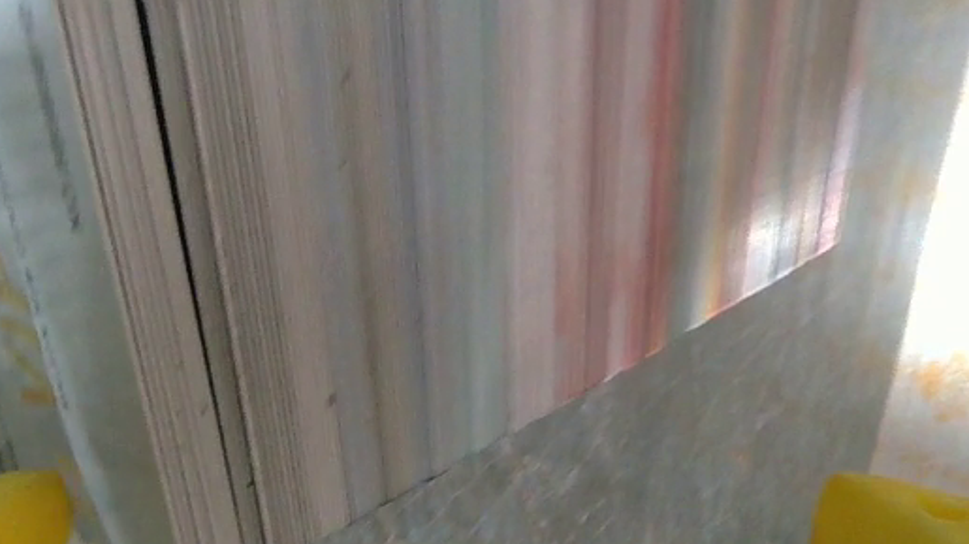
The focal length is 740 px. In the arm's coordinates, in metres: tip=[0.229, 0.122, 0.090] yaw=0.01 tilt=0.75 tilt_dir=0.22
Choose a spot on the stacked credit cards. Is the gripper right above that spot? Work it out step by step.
Stacked credit cards: at (454, 200)
Going straight down, the gripper lands at: (341, 432)
Gap right in the image ≈ 0.021 m
Gap up in the image ≈ 0.032 m
Image right, in the arm's axes = (cos(yaw), sin(yaw)) = (cos(0.01), sin(0.01)) = (1.000, 0.010)
Image up, in the arm's axes = (-sin(yaw), cos(yaw)) = (-0.010, 1.000)
Move = gap right · image right + gap up · image up = 0.021 · (1.000, 0.010) + 0.032 · (-0.010, 1.000) = (0.021, 0.032) m
New position = tip + move = (0.229, 0.122) + (0.021, 0.032) = (0.250, 0.154) m
Distance to move = √(0.021² + 0.032²) = 0.038 m
Lined up (within 0.02 m)? 0.038 ≥ 0.02, so no
